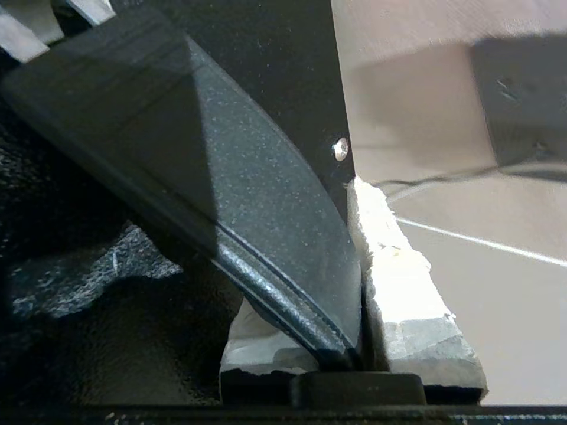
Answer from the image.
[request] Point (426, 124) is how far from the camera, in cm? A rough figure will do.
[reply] About 38 cm
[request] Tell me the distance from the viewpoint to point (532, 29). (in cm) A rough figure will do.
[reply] About 25 cm
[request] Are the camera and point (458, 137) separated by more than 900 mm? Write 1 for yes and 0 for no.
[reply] 0
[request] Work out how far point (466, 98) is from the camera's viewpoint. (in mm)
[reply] About 328 mm
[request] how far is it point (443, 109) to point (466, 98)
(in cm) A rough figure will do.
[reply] About 3 cm
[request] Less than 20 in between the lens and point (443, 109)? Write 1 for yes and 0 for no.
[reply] 1
